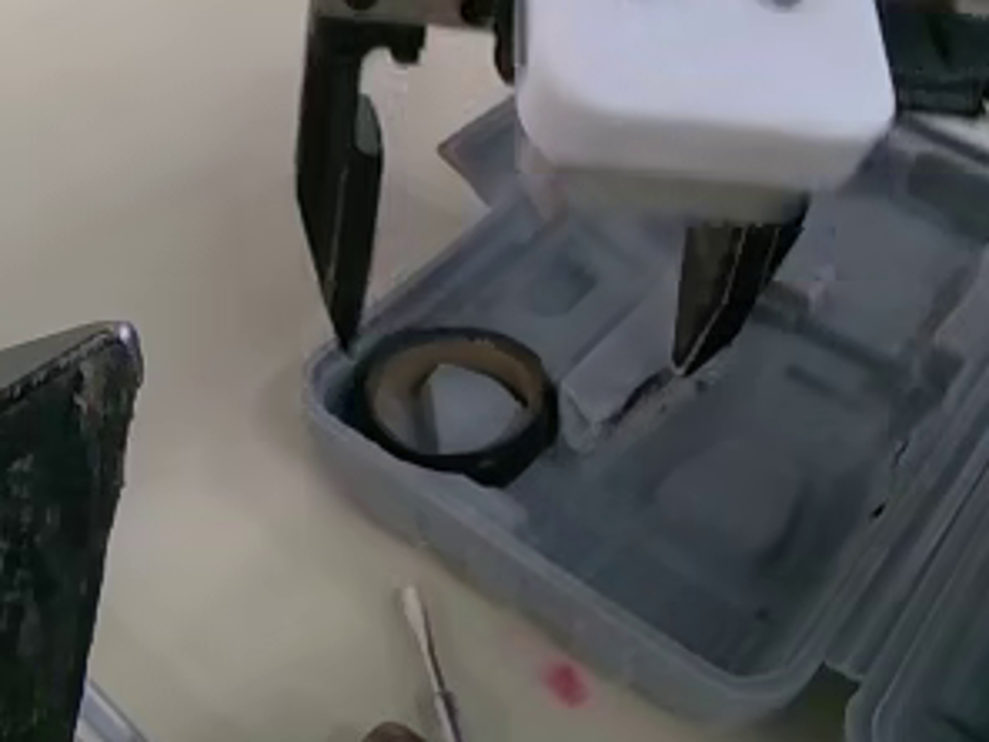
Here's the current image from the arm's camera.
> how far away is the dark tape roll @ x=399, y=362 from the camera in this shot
Estimated at 29.4cm.
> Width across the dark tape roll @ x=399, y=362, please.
About 4.5cm.
